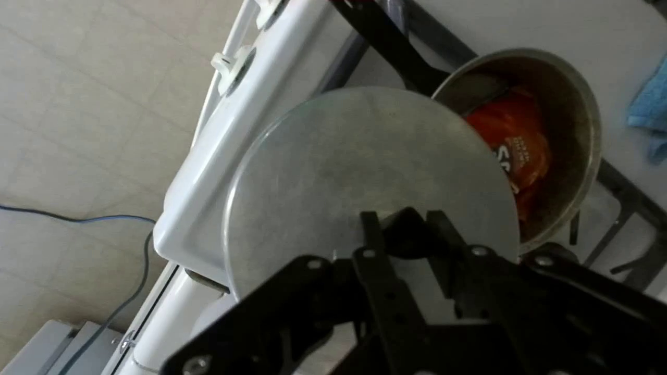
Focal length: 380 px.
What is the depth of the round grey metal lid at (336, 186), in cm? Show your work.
Actual span ≈ 13.6 cm
Opposite edges: (226, 202), (498, 165)
Span in pixels = sqrt((498 - 226)^2 + (202 - 165)^2) = 275 px
Depth = focal length * actual span / span in pixels = 380 * 13.6 / 275 = 18.8 cm
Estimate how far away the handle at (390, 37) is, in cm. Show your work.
Actual span ≈ 2.0 cm
Opposite edges: (377, 51), (398, 30)
Span in pixels = sqrt((398 - 377)^2 + (51 - 30)^2) = 30 px
Depth = focal length * actual span / span in pixels = 380 * 2.0 / 30 = 25.3 cm
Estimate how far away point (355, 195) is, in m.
0.184
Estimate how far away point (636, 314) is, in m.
0.096
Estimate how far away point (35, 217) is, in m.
1.185
